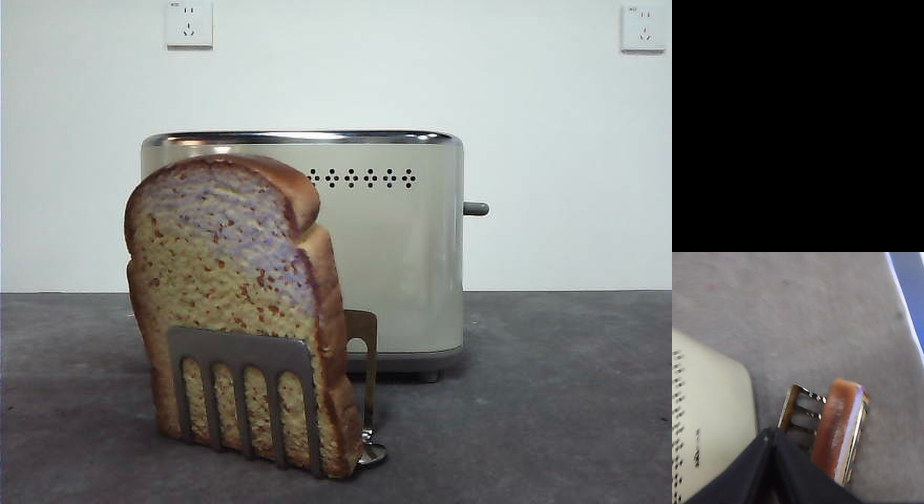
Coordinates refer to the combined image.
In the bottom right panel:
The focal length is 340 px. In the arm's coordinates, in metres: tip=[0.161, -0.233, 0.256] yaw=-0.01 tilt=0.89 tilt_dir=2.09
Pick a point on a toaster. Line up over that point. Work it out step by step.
Toaster: at (687, 415)
Spot straight below the gripper: (918, 483)
Gap right in the image ≈ -0.153 m
Gap up in the image ≈ 0.055 m
Image right, in the arm's axes = (cos(yaw), sin(yaw)) = (cos(-0.01), sin(-0.01)) = (1.000, -0.010)
Image up, in the arm's axes = (-sin(yaw), cos(yaw)) = (0.010, 1.000)
Move = gap right × image right + gap up × image up = -0.153 × (1.000, -0.010) + 0.055 × (0.010, 1.000) = (-0.152, 0.057) m
Target = tip + move = (0.161, -0.233) + (-0.152, 0.057) = (0.009, -0.176) m
Length of the move = √((-0.152)² + 0.057²) = 0.162 m
Lined up before the move (within 0.02 m)? 0.162 ≥ 0.02, so no
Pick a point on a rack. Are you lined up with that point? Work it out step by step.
Rack: at (800, 415)
Spot straight below the gripper: (918, 483)
Gap right in the image ≈ -0.102 m
Gap up in the image ≈ 0.071 m
Image right, in the arm's axes = (cos(yaw), sin(yaw)) = (cos(-0.01), sin(-0.01)) = (1.000, -0.010)
Image up, in the arm's axes = (-sin(yaw), cos(yaw)) = (0.010, 1.000)
Move = gap right × image right + gap up × image up = -0.102 × (1.000, -0.010) + 0.071 × (0.010, 1.000) = (-0.101, 0.072) m
Target = tip + move = (0.161, -0.233) + (-0.101, 0.072) = (0.060, -0.161) m
Length of the move = √((-0.101)² + 0.072²) = 0.124 m
Lined up (within 0.02 m)? 0.124 ≥ 0.02, so no
